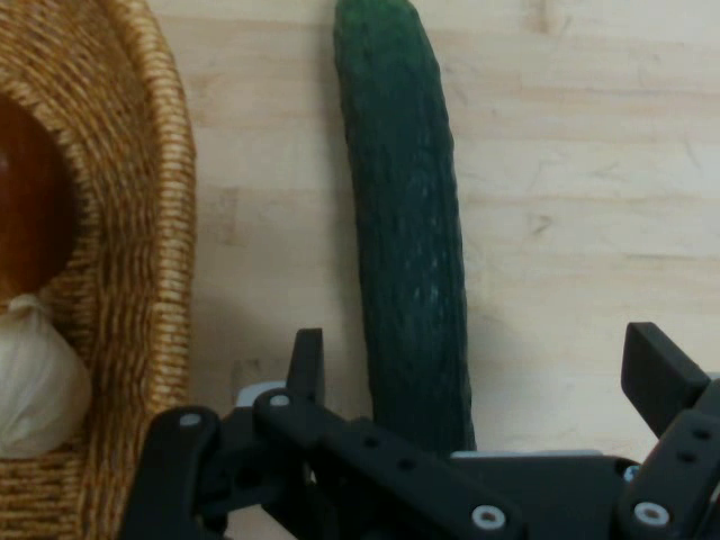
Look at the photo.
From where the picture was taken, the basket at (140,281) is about 24.6 centimeters away.
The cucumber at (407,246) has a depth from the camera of 23.0 centimeters.
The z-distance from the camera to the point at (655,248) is 27.8 centimeters.
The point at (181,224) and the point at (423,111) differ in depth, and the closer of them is the point at (181,224).
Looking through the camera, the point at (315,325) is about 26.1 centimeters away.
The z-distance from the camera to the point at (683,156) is 28.7 centimeters.
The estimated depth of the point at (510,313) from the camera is 26.8 centimeters.
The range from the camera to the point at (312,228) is 26.9 centimeters.
